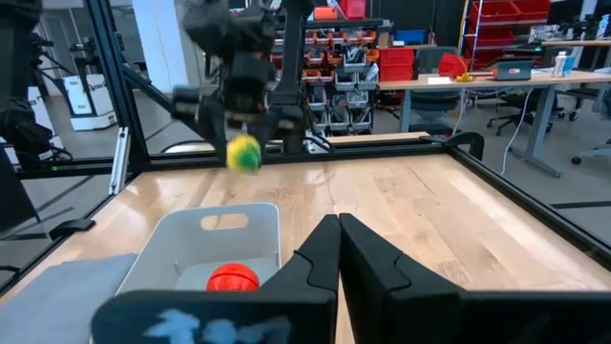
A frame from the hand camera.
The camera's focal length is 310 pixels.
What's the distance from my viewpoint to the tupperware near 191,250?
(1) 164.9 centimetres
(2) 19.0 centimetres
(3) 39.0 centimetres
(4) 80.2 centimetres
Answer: 3
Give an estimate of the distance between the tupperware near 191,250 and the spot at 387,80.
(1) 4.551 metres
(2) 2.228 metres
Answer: 2
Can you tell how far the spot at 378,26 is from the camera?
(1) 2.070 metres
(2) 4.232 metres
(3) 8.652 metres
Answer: 1
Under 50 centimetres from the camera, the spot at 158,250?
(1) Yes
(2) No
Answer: 1
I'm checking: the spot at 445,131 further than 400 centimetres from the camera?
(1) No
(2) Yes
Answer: 1
